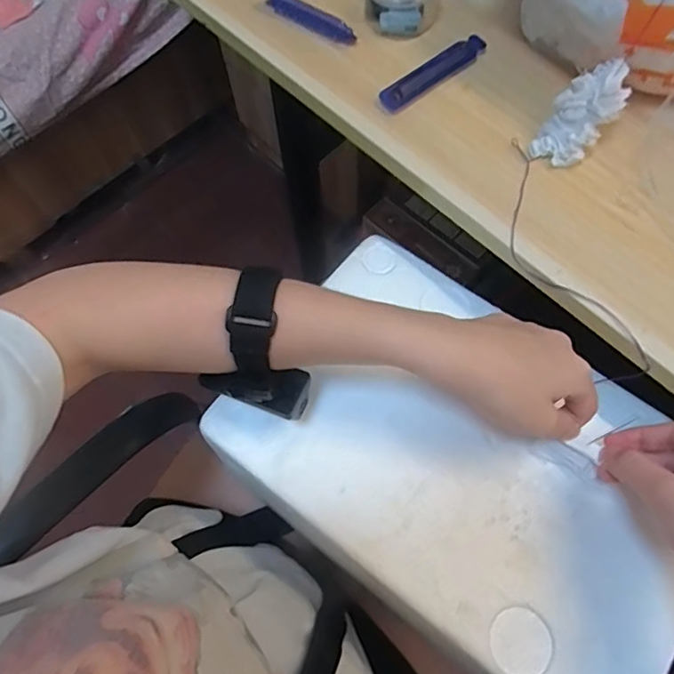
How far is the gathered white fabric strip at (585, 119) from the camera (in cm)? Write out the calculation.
Edges: (623, 58), (541, 158)
True size across the line of sight ≈ 9.3 cm
Size in the image = √((623 - 541)² + (158 - 58)²) = 129 px
Focal length ≈ 530 px
Distance from the camera = focal length × true size / size in the image = 530 × 9.3 / 129 = 38.2 cm
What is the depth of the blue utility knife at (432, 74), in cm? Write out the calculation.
Edges: (382, 105), (483, 40)
True size across the line of sight ≈ 9.7 cm
Size in the image = √((483 - 382)² + (105 - 40)²) = 120 px
Distance from the camera = focal length × true size / size in the image = 530 × 9.7 / 120 = 42.8 cm
